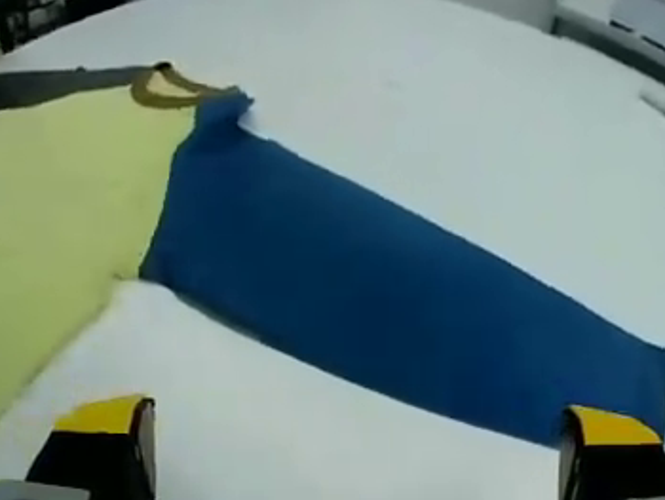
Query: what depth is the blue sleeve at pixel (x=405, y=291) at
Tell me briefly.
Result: 21.1 centimeters, roughly.
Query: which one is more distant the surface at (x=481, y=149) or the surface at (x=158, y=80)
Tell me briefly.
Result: The surface at (x=158, y=80).
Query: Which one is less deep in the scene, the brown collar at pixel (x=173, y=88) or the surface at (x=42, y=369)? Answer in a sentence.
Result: The closer one is the surface at (x=42, y=369).
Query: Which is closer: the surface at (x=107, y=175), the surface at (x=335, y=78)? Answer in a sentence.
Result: The closer one is the surface at (x=107, y=175).
